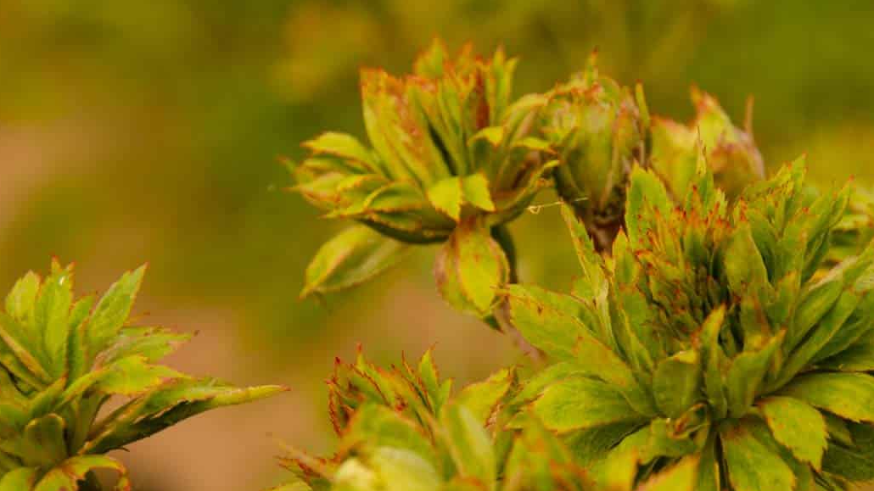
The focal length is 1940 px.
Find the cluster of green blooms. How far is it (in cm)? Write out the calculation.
Position in the image: (491, 167)
Edge pixels: (308, 198), (746, 130)
Span in the image = √((746 − 308)² + (198 − 130)²) = 443 px
Physical span ≈ 6.2 cm
Depth = focal length × physical span / span in the image = 1940 × 6.2 / 443 = 27.2 cm
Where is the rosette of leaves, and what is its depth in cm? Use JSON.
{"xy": [736, 343], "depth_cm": 24.4}
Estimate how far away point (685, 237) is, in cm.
24.0
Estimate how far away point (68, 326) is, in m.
0.25
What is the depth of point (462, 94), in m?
0.27
